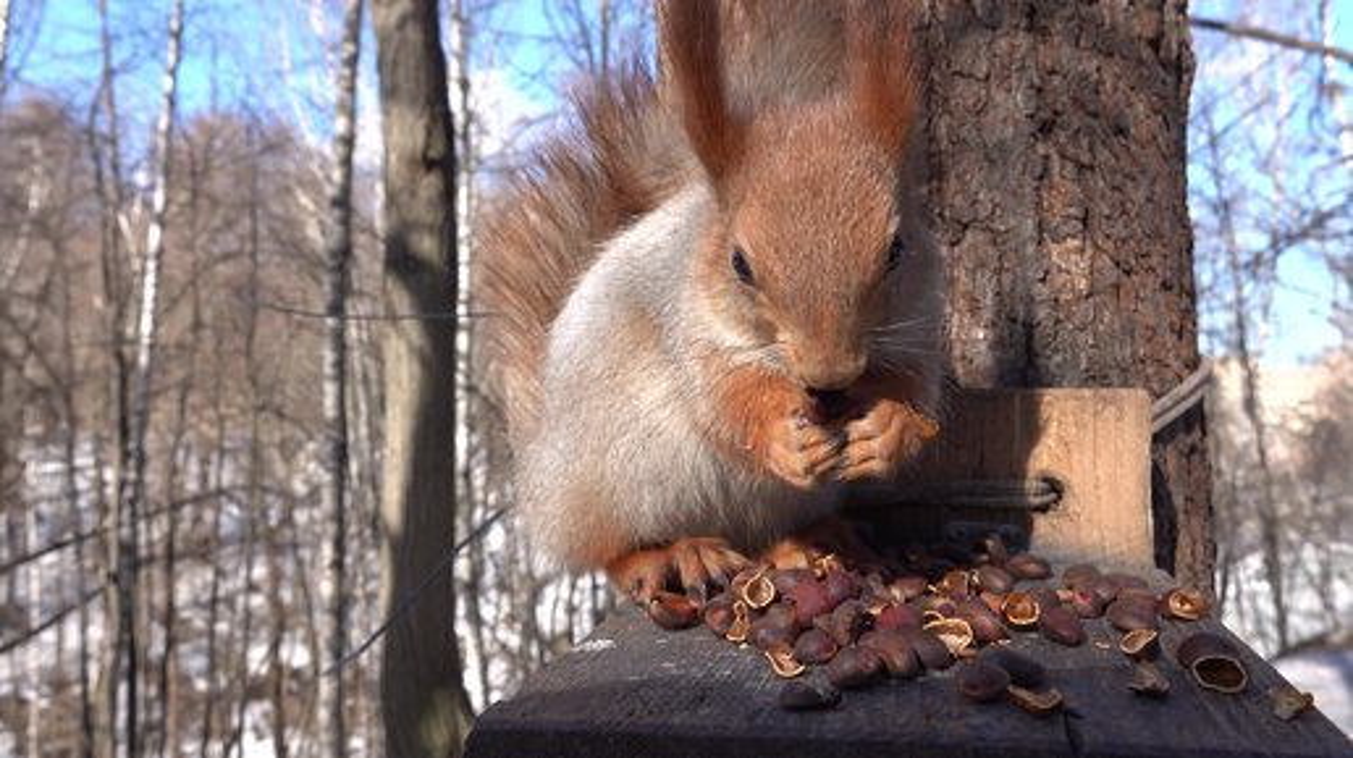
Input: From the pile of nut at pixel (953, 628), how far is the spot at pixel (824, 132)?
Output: 131 mm.
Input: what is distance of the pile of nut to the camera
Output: 415 mm.
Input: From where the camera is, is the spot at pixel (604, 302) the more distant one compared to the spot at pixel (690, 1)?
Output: Yes.
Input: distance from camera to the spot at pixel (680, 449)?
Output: 514 mm.
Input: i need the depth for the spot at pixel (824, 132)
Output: 462 mm.
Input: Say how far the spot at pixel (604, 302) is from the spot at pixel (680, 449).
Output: 51 mm.
